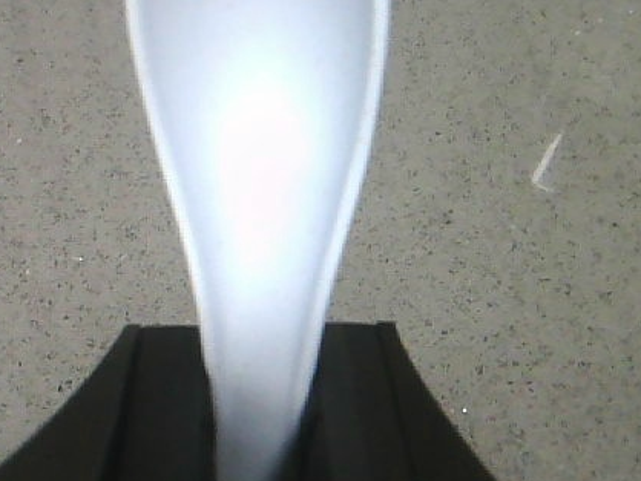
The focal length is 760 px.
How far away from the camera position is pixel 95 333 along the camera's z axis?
1.313ft

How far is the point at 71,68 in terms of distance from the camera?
487 millimetres

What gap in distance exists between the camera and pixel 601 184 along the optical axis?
0.479 metres

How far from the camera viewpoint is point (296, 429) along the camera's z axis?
10.2cm

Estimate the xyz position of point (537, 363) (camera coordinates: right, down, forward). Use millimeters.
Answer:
(113, 64, 417)

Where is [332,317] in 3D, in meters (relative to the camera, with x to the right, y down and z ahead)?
(0.006, 0.042, 0.420)

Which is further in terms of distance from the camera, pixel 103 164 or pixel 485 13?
pixel 485 13

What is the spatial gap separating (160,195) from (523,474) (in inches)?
9.64

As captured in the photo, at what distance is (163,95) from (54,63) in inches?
16.87

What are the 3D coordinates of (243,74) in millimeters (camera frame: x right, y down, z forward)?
(-11, -23, 103)

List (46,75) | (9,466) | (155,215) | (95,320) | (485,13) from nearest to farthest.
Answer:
(9,466)
(95,320)
(155,215)
(46,75)
(485,13)

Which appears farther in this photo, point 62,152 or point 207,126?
point 62,152

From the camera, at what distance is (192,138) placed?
0.334 ft

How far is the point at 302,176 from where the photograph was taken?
10.3cm

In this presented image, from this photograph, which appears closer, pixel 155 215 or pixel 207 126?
pixel 207 126

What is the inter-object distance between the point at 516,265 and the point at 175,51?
0.371 metres

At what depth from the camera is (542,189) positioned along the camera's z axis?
0.474 meters

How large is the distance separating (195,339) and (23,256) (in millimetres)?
345

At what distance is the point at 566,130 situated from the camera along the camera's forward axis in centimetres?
49.8

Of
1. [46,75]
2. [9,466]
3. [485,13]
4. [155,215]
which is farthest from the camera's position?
[485,13]

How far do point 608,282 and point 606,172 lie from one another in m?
0.078

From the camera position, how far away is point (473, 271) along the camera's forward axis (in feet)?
1.448

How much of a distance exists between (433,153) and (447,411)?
6.39 inches
